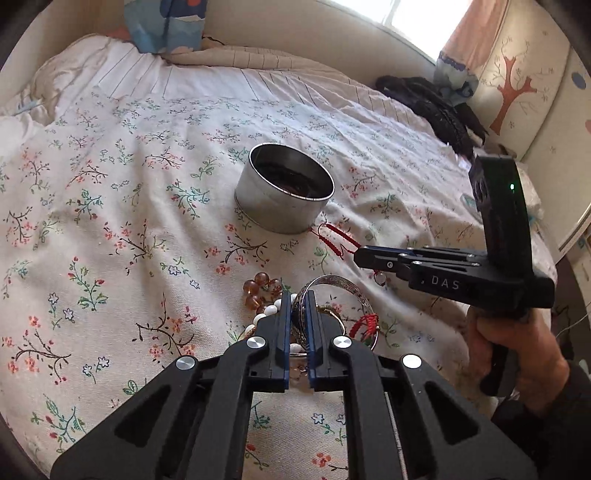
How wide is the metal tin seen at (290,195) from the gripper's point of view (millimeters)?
Around 85 mm
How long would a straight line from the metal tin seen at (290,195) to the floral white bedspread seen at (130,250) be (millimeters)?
Around 153 mm
